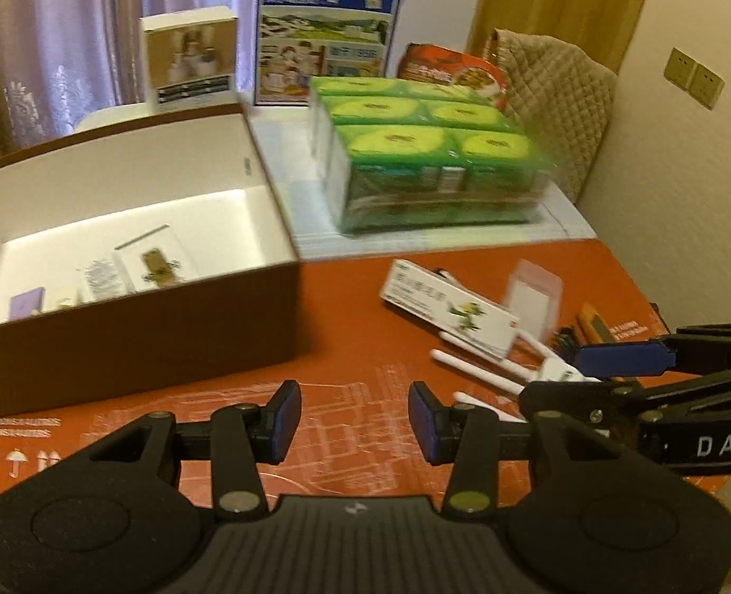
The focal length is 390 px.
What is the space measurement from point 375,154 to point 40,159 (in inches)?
14.52

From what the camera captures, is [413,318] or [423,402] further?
[413,318]

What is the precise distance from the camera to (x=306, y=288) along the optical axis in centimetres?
37.9

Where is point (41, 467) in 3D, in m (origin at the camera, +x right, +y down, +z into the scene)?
(-0.259, 0.139, 0.212)

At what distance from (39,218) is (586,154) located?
3.834ft

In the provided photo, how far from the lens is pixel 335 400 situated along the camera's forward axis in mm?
308

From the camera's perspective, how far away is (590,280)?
0.454 metres

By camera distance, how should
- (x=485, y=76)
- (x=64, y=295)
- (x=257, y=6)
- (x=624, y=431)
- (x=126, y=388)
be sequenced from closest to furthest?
(x=624, y=431) < (x=126, y=388) < (x=64, y=295) < (x=257, y=6) < (x=485, y=76)

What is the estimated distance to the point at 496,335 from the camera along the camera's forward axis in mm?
328

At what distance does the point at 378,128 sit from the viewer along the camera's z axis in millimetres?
410

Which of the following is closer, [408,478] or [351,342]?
[408,478]

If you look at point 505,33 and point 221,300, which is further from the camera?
point 505,33

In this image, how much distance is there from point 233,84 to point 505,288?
47.5cm

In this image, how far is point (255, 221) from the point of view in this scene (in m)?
0.396

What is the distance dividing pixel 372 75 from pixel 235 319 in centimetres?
53.6

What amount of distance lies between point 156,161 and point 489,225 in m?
0.410

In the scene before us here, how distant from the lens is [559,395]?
0.468 feet

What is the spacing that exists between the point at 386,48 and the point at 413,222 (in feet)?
1.153

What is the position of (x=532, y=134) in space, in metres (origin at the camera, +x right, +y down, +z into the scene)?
(0.397, -0.382, 0.813)

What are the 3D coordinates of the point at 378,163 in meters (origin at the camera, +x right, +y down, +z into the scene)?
(0.013, -0.131, 0.371)

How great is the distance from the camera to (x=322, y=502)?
0.061 m

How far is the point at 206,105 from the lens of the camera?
50.3cm

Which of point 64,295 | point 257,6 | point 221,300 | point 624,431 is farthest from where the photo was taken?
point 257,6
